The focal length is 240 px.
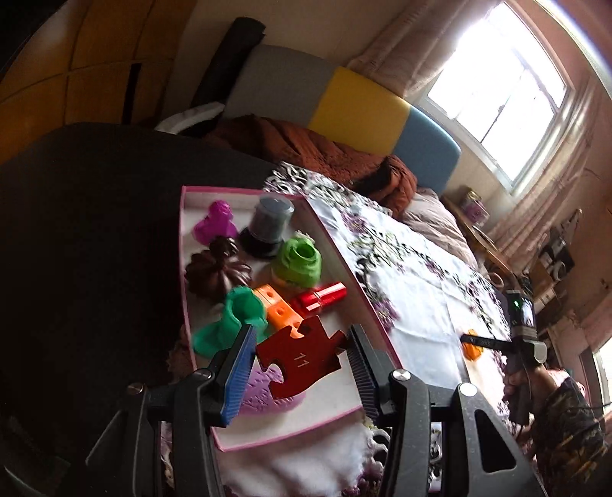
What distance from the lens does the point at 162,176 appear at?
31.7cm

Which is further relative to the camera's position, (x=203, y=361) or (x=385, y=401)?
(x=203, y=361)

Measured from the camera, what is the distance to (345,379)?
214 mm

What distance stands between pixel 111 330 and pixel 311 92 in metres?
1.035

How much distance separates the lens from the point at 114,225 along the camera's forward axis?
222mm

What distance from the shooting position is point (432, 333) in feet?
1.076

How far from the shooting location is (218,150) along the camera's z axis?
44.3 centimetres

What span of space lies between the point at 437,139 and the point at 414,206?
477 mm

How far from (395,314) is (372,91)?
38.65 inches

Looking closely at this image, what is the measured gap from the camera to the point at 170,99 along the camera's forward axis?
0.964 m

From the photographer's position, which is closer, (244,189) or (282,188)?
(244,189)

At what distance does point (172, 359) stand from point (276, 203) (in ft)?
0.635

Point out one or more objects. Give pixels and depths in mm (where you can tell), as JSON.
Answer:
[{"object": "orange block", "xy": [277, 306], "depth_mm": 219}, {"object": "light green cup", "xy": [298, 262], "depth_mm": 246}, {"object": "dark round table", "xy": [88, 249]}, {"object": "dark brown mould", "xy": [214, 270], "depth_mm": 196}, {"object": "brown quilt", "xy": [306, 149], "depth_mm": 723}, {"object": "pink-rimmed white box", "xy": [337, 413]}]

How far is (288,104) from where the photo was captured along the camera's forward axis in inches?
32.06

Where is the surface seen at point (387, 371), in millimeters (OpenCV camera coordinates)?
(34, 41, 81)

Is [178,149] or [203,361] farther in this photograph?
[178,149]

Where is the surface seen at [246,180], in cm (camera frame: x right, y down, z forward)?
(-9.7, -15.7, 39.8)

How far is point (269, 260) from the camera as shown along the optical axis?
0.283 metres
